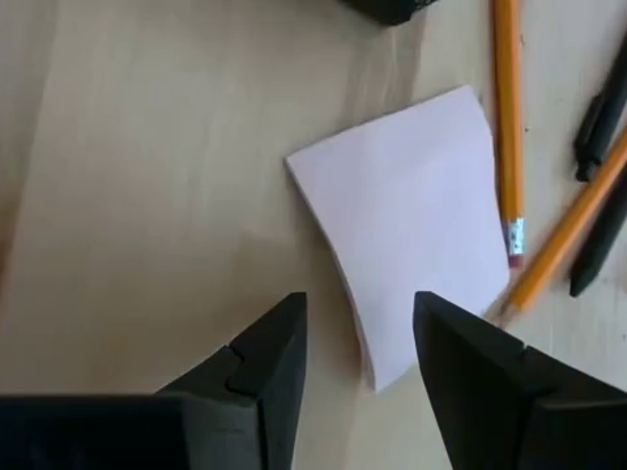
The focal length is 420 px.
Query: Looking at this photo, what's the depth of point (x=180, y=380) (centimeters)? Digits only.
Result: 6.2
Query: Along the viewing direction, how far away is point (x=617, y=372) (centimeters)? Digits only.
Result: 24.3
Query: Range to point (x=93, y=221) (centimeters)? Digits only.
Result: 9.0
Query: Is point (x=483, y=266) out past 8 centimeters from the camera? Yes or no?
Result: Yes
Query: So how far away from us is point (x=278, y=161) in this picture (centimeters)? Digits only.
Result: 11.2
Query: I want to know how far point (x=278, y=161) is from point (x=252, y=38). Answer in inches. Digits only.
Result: 1.2
